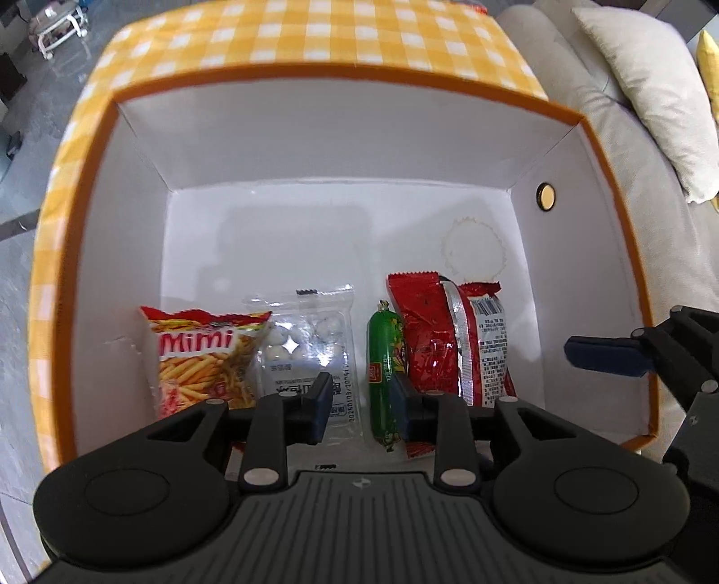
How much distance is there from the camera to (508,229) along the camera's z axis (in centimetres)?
26.0

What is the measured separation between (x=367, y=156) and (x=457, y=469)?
204 mm

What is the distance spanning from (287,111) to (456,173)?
14.1cm

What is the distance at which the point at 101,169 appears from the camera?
12.0cm

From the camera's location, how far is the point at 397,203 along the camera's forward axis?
0.25 m

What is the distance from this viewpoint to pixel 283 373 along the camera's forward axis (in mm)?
193

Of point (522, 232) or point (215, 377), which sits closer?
point (215, 377)

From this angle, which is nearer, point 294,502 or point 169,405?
point 294,502

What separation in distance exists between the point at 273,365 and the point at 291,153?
135 millimetres

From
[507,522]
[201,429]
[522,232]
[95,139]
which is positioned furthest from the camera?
[522,232]

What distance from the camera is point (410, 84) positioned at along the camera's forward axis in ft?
0.49

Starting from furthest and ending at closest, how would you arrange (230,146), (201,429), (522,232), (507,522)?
1. (522,232)
2. (230,146)
3. (201,429)
4. (507,522)

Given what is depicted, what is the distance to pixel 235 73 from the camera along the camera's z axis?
12.9cm

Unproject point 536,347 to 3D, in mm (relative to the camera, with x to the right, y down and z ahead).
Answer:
(140, 38, 243)

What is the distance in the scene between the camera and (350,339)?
0.702 feet

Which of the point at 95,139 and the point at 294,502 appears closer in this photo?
the point at 294,502

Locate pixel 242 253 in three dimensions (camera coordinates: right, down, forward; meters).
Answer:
(-0.083, -0.032, 0.221)

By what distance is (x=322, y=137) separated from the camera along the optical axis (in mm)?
190

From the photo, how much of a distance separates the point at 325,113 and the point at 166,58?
0.27 meters

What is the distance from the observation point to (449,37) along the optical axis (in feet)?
1.03

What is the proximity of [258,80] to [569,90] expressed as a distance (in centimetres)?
56.3

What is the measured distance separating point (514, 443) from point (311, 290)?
0.17 m

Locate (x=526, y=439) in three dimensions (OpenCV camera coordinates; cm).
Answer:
(4.0, 3.4, 6.9)
